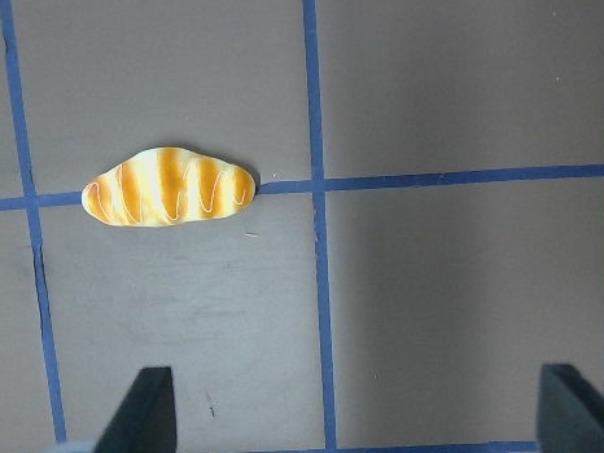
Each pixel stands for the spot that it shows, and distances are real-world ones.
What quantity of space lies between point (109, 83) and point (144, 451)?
0.421 meters

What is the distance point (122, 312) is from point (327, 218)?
0.633 ft

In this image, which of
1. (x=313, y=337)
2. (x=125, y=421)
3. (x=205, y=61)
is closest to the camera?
(x=125, y=421)

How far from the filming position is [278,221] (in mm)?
500

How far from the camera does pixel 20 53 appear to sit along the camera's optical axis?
48.7 cm

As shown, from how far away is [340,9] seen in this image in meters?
0.470

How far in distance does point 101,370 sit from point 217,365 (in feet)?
0.333

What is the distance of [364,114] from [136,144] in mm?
186

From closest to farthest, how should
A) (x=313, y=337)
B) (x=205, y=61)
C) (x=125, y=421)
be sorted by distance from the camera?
1. (x=125, y=421)
2. (x=205, y=61)
3. (x=313, y=337)

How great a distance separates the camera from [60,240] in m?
0.512

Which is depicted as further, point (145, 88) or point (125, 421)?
point (145, 88)

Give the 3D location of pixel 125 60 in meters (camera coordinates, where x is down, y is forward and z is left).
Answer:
(-0.132, 0.484, 0.140)

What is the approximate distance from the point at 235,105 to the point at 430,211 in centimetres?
18.0

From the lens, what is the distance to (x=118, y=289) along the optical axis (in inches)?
20.34

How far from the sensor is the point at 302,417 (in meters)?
0.528

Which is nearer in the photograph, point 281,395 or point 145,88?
point 145,88

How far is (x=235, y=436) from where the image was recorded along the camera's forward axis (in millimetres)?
534

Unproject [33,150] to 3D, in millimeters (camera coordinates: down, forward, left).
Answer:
(-62, 500, 220)

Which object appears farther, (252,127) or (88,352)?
(88,352)

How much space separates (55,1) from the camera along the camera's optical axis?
1.572ft

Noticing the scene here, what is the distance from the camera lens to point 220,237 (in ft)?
1.656

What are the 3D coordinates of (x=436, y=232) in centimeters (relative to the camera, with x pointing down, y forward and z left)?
(0.5, 49.5, -11.0)

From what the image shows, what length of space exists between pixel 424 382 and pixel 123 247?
0.279 metres
